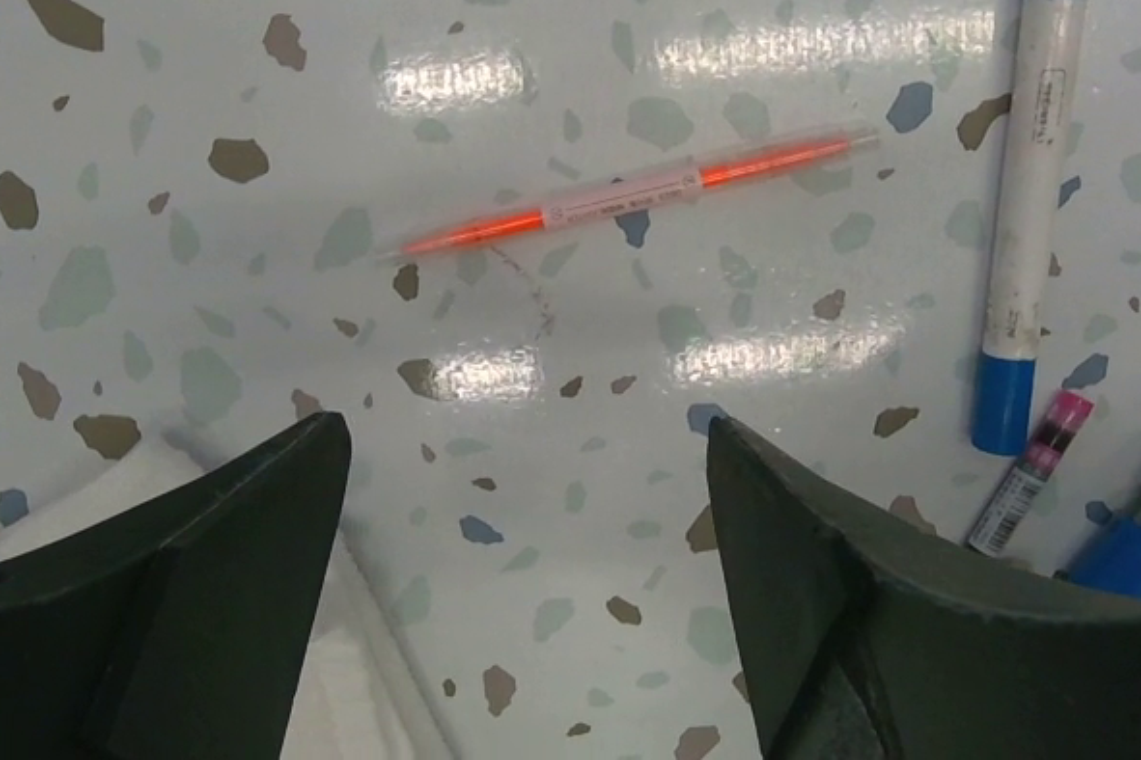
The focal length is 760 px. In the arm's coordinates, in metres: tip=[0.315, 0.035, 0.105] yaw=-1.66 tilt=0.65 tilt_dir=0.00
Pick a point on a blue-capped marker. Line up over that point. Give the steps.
Blue-capped marker: pixel (1018, 203)
Going straight down, the gripper lands at: (556, 323)
Offset right in the picture ≈ 0.135 m
Offset up in the picture ≈ 0.041 m
Picture right, in the arm's axes = (cos(yaw), sin(yaw)) = (cos(-1.66), sin(-1.66)) = (-0.089, -0.996)
Picture up, in the arm's axes = (-sin(yaw), cos(yaw)) = (0.996, -0.089)
Move = offset right × picture right + offset up × picture up = 0.135 × (-0.089, -0.996) + 0.041 × (0.996, -0.089) = (0.029, -0.138) m
Goal = tip + move = (0.315, 0.035) + (0.029, -0.138) = (0.344, -0.103) m
Distance to move = √(0.029² + (-0.138)²) = 0.141 m
Already lined up (within 0.02 m)? 0.141 ≥ 0.02, so no
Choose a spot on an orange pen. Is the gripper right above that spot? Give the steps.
Orange pen: pixel (641, 193)
Going straight down, the gripper lands at: (556, 323)
Offset right in the picture ≈ 0.025 m
Offset up in the picture ≈ 0.042 m
Picture right, in the arm's axes = (cos(yaw), sin(yaw)) = (cos(-1.66), sin(-1.66)) = (-0.089, -0.996)
Picture up, in the arm's axes = (-sin(yaw), cos(yaw)) = (0.996, -0.089)
Move = offset right × picture right + offset up × picture up = 0.025 × (-0.089, -0.996) + 0.042 × (0.996, -0.089) = (0.040, -0.029) m
Goal = tip + move = (0.315, 0.035) + (0.040, -0.029) = (0.355, 0.006) m
Distance to move = √(0.040² + (-0.029)²) = 0.049 m
Lined up (within 0.02 m)? 0.049 ≥ 0.02, so no
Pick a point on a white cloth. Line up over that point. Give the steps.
White cloth: pixel (371, 683)
Going straight down, the gripper lands at: (556, 323)
Offset right in the picture ≈ -0.058 m
Offset up in the picture ≈ -0.116 m
Picture right, in the arm's axes = (cos(yaw), sin(yaw)) = (cos(-1.66), sin(-1.66)) = (-0.089, -0.996)
Picture up, in the arm's axes = (-sin(yaw), cos(yaw)) = (0.996, -0.089)
Move = offset right × picture right + offset up × picture up = -0.058 × (-0.089, -0.996) + (-0.116) × (0.996, -0.089) = (-0.110, 0.068) m
Goal = tip + move = (0.315, 0.035) + (-0.110, 0.068) = (0.205, 0.103) m
Distance to move = √((-0.110)² + 0.068²) = 0.129 m
Already lined up (within 0.02 m)? 0.129 ≥ 0.02, so no
